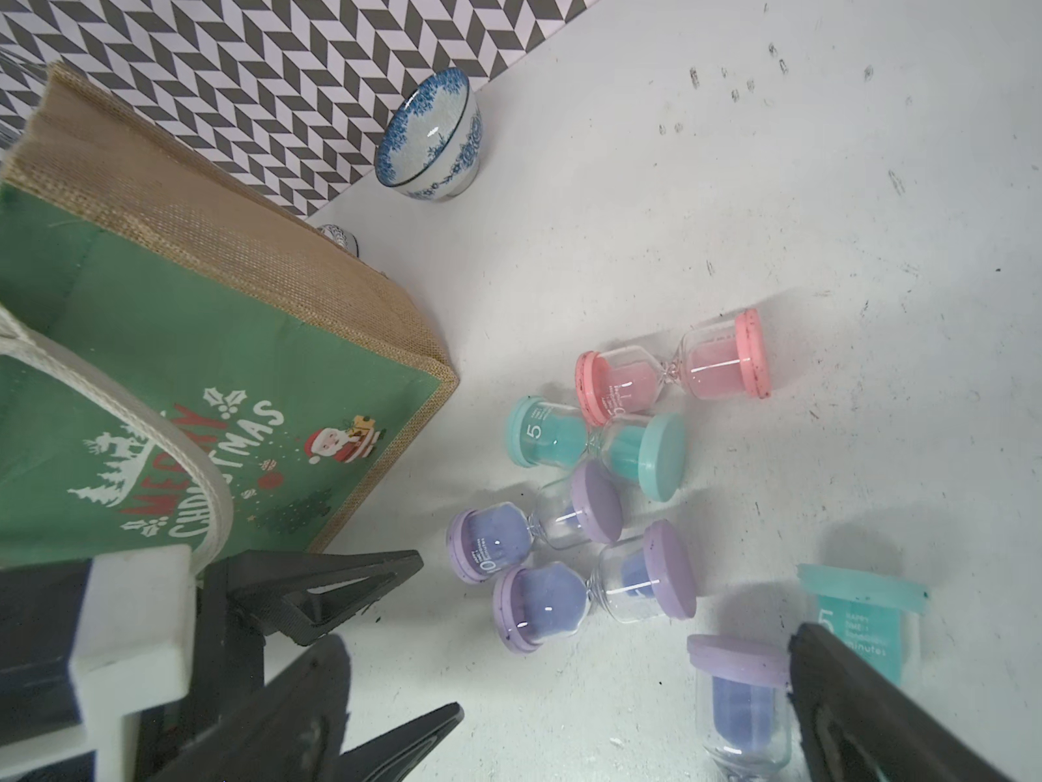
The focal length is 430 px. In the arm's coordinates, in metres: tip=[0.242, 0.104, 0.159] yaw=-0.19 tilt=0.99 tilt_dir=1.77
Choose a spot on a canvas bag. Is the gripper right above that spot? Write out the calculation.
Canvas bag: at (169, 376)
Where the gripper would land: (689, 638)
Offset right in the picture ≈ -0.235 m
Offset up in the picture ≈ 0.120 m
Picture right, in the arm's axes = (cos(yaw), sin(yaw)) = (cos(-0.19), sin(-0.19)) = (0.982, -0.189)
Picture up, in the arm's axes = (-sin(yaw), cos(yaw)) = (0.189, 0.982)
Move = offset right * picture right + offset up * picture up = -0.235 * (0.982, -0.189) + 0.120 * (0.189, 0.982) = (-0.208, 0.162) m
Goal = tip + move = (0.242, 0.104) + (-0.208, 0.162) = (0.034, 0.266) m
Distance to move = sqrt((-0.208)^2 + 0.162^2) = 0.264 m
Lined up (within 0.02 m)? 0.264 >= 0.02, so no
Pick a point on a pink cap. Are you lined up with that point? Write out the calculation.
Pink cap: at (755, 376)
Where the gripper would land: (689, 638)
Offset right in the picture ≈ 0.048 m
Offset up in the picture ≈ 0.110 m
Picture right, in the arm's axes = (cos(yaw), sin(yaw)) = (cos(-0.19), sin(-0.19)) = (0.982, -0.189)
Picture up, in the arm's axes = (-sin(yaw), cos(yaw)) = (0.189, 0.982)
Move = offset right * picture right + offset up * picture up = 0.048 * (0.982, -0.189) + 0.110 * (0.189, 0.982) = (0.068, 0.099) m
Goal = tip + move = (0.242, 0.104) + (0.068, 0.099) = (0.310, 0.203) m
Distance to move = sqrt(0.068^2 + 0.099^2) = 0.120 m
Lined up (within 0.02 m)? 0.120 >= 0.02, so no
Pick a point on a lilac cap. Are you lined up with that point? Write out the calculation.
Lilac cap: at (669, 568)
Where the gripper would land: (689, 638)
Offset right in the picture ≈ -0.003 m
Offset up in the picture ≈ 0.028 m
Picture right, in the arm's axes = (cos(yaw), sin(yaw)) = (cos(-0.19), sin(-0.19)) = (0.982, -0.189)
Picture up, in the arm's axes = (-sin(yaw), cos(yaw)) = (0.189, 0.982)
Move = offset right * picture right + offset up * picture up = -0.003 * (0.982, -0.189) + 0.028 * (0.189, 0.982) = (0.002, 0.028) m
Goal = tip + move = (0.242, 0.104) + (0.002, 0.028) = (0.244, 0.132) m
Distance to move = sqrt(0.002^2 + 0.028^2) = 0.028 m
Lined up (within 0.02 m)? 0.028 >= 0.02, so no
